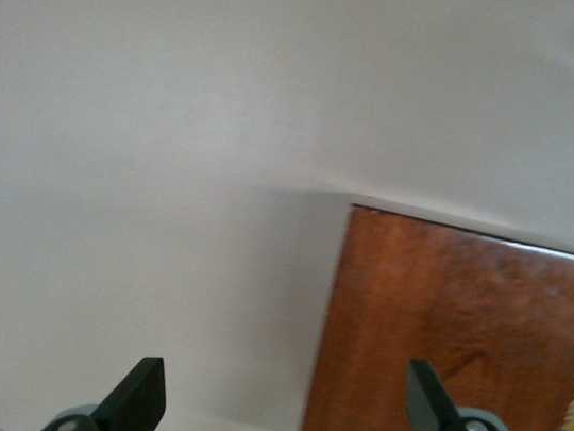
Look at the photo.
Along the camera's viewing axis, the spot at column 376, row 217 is 40.0 cm out.
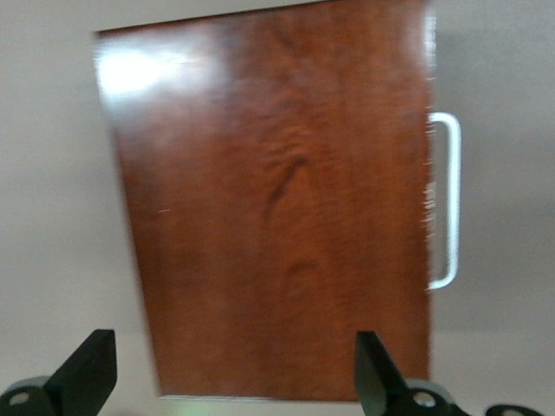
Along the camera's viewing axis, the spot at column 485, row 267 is 55.2 cm out.
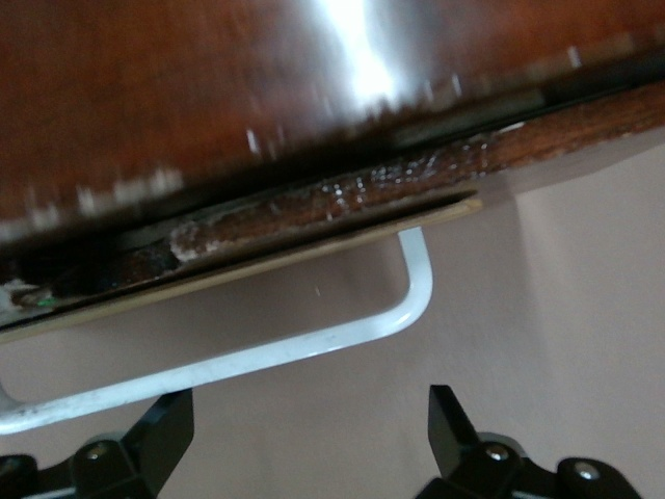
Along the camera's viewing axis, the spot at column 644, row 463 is 25.8 cm out.
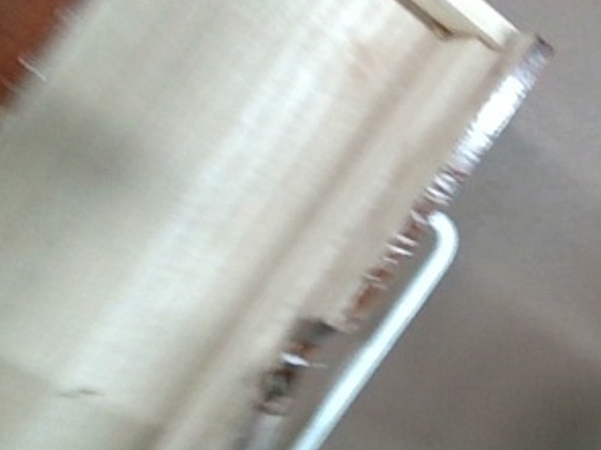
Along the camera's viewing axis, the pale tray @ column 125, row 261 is 39.4 cm out.
